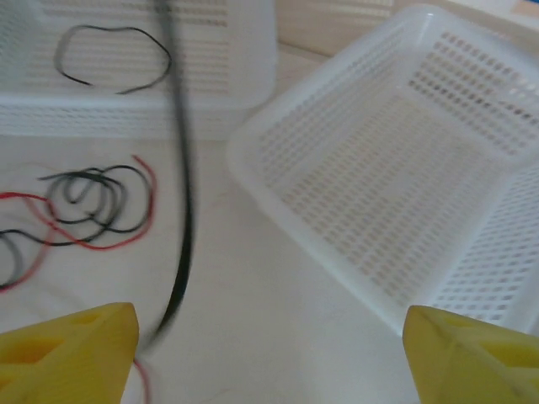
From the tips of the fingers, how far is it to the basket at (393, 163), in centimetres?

Estimated at 35.7 centimetres.

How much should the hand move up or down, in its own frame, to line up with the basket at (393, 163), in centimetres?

Move the gripper 6.8 centimetres down.

